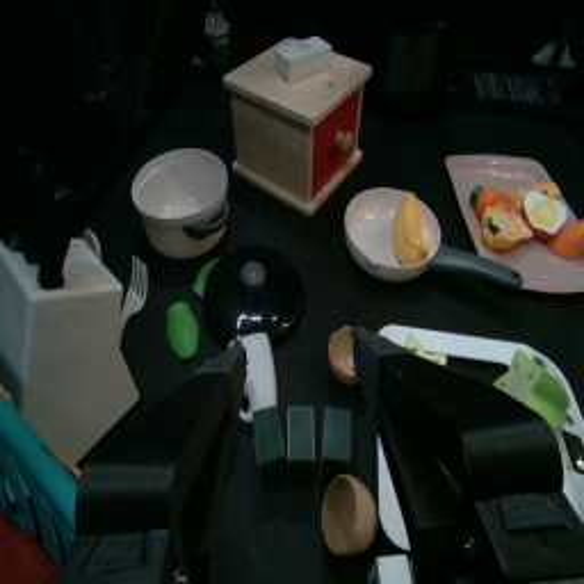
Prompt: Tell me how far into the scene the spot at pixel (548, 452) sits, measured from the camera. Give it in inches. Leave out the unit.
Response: 2.8

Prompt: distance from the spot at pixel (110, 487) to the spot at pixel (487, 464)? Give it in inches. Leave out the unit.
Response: 2.9

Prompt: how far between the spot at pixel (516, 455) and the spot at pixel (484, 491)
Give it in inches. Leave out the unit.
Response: 0.3

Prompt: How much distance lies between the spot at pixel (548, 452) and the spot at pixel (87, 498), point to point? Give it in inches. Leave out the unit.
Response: 3.6

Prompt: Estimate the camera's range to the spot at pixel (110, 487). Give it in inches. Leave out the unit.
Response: 2.7

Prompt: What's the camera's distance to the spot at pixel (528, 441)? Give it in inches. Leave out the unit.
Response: 2.8

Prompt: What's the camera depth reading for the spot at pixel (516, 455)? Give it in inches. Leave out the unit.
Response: 2.8

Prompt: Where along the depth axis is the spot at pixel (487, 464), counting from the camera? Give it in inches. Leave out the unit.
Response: 2.8

